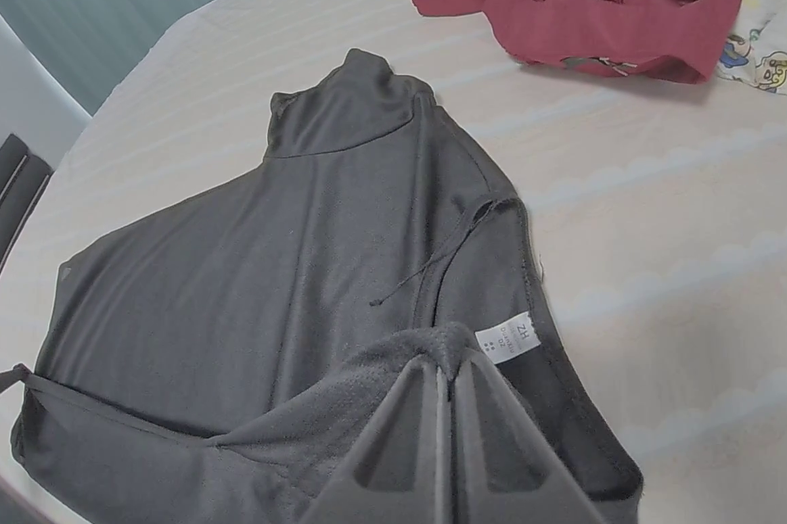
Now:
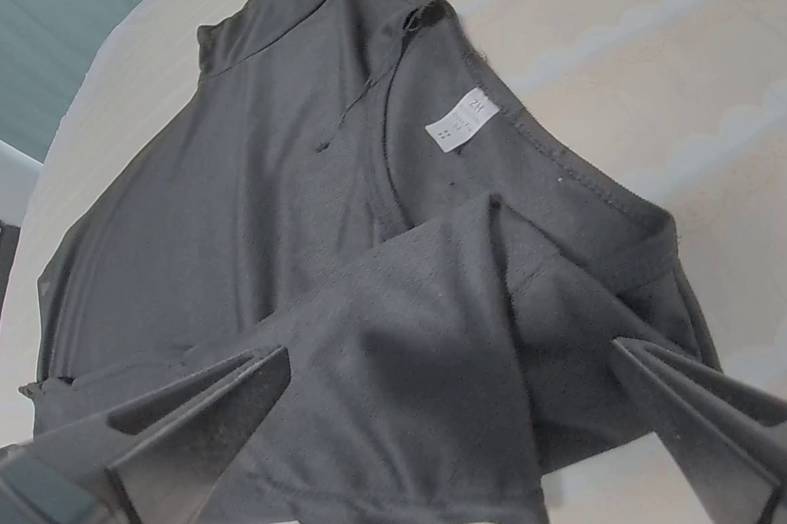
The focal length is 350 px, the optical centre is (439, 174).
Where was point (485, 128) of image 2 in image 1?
[525, 355]
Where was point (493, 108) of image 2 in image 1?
[536, 340]
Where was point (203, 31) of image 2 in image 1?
[278, 98]
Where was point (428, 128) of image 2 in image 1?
[477, 335]
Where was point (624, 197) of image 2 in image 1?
[615, 449]
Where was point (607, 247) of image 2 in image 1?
[587, 484]
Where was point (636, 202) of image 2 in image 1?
[622, 456]
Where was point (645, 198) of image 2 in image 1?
[630, 455]
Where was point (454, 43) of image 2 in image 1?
[517, 246]
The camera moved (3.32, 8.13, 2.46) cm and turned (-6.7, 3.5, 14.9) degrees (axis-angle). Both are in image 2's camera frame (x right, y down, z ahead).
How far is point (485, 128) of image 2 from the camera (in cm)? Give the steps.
Match in image 1: (525, 355)
Lens distortion: too large to triangulate
Depth ≈ 15.7 cm
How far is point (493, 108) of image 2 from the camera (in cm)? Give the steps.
Match in image 1: (536, 340)
Lens distortion: too large to triangulate
Depth ≈ 16.0 cm
